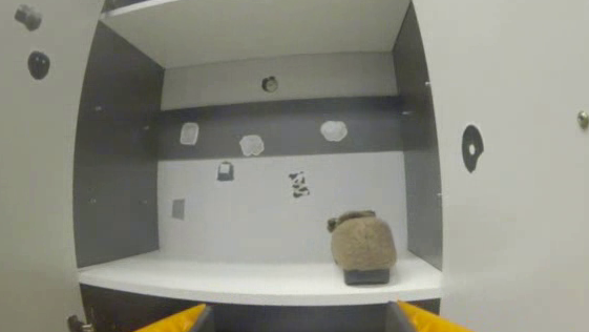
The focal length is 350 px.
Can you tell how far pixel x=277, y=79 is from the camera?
67.0 centimeters.
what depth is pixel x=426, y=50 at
34.8 centimeters.
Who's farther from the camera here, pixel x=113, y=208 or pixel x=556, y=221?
Pixel x=113, y=208.
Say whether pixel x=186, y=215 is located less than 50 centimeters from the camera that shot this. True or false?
False.
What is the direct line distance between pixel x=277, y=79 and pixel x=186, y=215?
36.9 centimeters.
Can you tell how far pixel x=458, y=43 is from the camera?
25.5 centimeters.
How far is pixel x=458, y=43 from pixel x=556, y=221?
19.7 centimeters.
